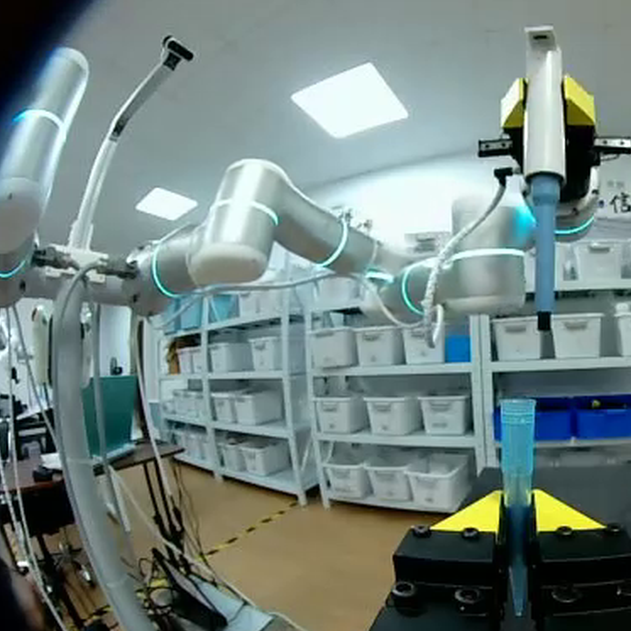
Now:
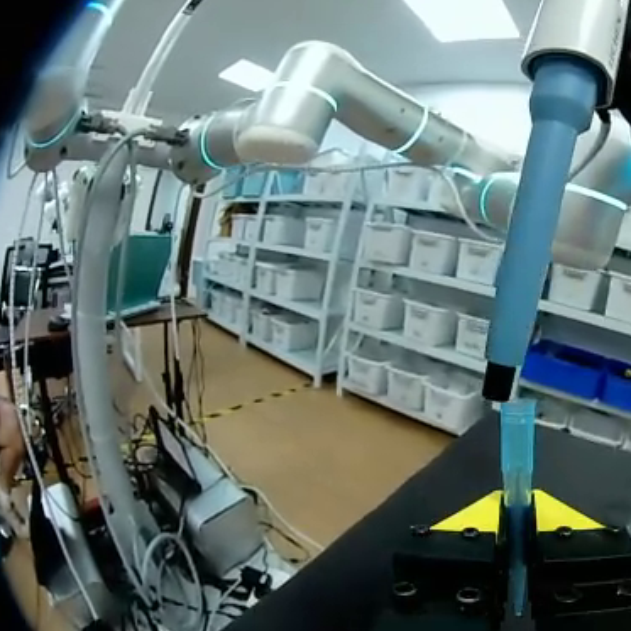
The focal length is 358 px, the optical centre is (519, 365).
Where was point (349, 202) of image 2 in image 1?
[286, 316]
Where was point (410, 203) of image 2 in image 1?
[344, 304]
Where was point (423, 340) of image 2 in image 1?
[393, 432]
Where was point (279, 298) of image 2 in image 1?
[243, 425]
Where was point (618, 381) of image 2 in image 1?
[588, 413]
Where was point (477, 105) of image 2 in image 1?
[384, 194]
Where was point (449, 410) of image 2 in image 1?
[437, 491]
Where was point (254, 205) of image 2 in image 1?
[196, 337]
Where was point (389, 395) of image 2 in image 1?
[376, 493]
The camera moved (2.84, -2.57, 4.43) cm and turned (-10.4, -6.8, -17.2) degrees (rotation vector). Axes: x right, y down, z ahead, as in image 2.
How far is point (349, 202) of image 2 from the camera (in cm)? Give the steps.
Same point in image 1: (286, 316)
Lens distortion: too large to triangulate
Estimated depth ≈ 202.2 cm
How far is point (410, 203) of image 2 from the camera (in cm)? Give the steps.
Same point in image 1: (344, 304)
Lens distortion: too large to triangulate
Estimated depth ≈ 197.6 cm
